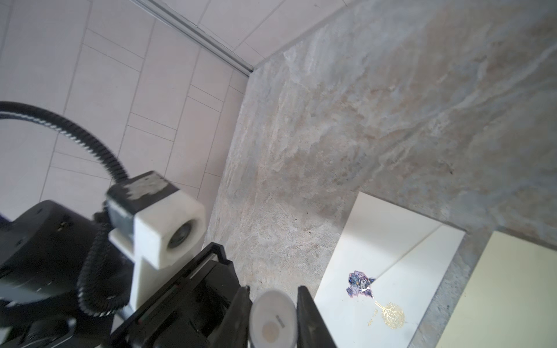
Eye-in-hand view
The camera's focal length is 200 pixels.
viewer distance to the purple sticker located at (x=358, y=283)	24.5 cm
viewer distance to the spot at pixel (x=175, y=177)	67.2 cm
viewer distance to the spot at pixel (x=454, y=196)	19.2 cm
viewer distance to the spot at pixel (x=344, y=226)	27.8 cm
